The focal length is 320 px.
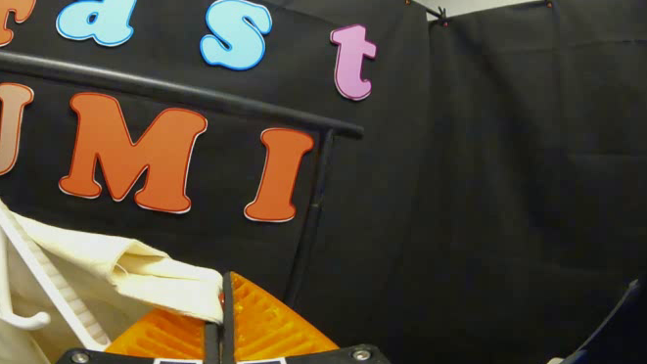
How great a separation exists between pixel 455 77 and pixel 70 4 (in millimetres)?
1372

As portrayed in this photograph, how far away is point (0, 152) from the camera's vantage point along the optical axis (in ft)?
1.679

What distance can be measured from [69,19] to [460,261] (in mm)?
1517

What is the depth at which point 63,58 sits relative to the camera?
55.2cm

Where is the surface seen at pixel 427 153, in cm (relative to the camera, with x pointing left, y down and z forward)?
(-41.0, -10.9, 117.7)

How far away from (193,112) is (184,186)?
0.239 metres

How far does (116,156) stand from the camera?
697 millimetres

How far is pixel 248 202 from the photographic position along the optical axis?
89.4 cm

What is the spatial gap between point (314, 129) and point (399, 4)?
3.614ft

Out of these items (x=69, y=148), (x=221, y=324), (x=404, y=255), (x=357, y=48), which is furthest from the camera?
(x=404, y=255)

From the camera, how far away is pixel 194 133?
0.788 metres

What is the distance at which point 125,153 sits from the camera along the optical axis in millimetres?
707

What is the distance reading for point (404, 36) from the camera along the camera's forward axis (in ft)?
3.633

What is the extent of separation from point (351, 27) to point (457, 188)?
0.737 meters

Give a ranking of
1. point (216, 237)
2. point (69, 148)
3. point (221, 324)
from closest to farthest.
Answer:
point (221, 324) < point (69, 148) < point (216, 237)

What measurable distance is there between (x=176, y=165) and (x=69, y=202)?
341mm

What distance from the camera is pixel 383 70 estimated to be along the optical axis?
1061 millimetres

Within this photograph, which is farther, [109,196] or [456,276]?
[456,276]

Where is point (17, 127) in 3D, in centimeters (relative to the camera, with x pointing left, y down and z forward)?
(80.8, -13.5, 52.8)

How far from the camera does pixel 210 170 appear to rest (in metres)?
0.828

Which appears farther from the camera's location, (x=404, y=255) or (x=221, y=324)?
(x=404, y=255)

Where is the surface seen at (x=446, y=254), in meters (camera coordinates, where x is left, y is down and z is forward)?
(-0.466, 0.306, 1.064)
